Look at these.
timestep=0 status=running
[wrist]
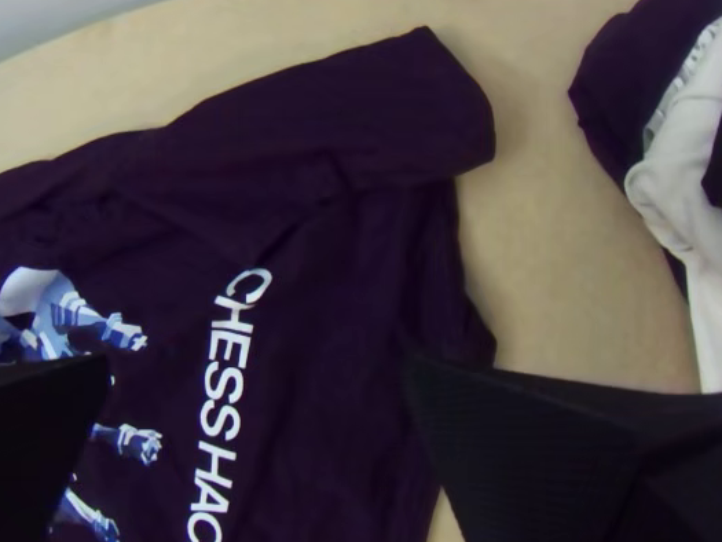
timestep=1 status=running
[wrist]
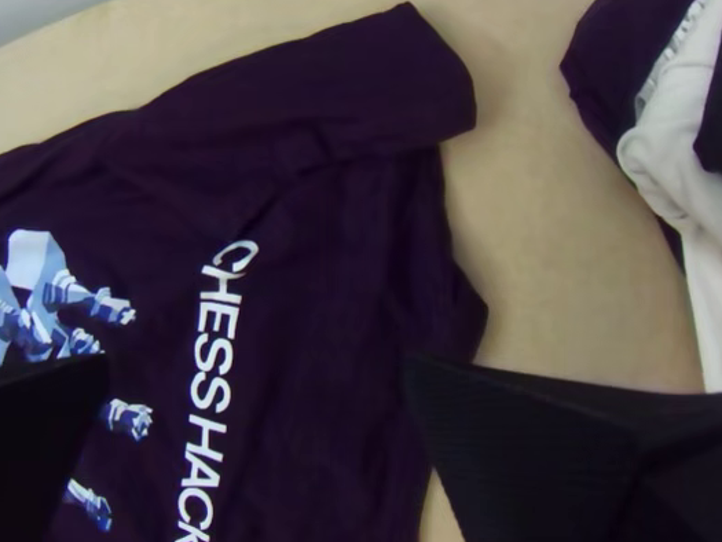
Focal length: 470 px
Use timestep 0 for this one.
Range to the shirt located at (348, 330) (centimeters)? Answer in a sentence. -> The shirt located at (348, 330) lies at roughly 25.7 cm from the camera.
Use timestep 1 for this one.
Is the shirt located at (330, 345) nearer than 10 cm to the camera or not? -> no
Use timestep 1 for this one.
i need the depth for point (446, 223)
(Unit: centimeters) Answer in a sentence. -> In camera coordinates, point (446, 223) has a depth of 25.6 cm.
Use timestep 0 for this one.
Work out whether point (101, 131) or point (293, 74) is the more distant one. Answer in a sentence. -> Ranking point (101, 131) and point (293, 74) by depth, the farther comes out as point (101, 131).
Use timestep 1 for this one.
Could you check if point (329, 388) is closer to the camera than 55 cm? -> yes
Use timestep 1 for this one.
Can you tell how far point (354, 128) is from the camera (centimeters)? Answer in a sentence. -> From the lens, point (354, 128) is about 25.3 cm away.
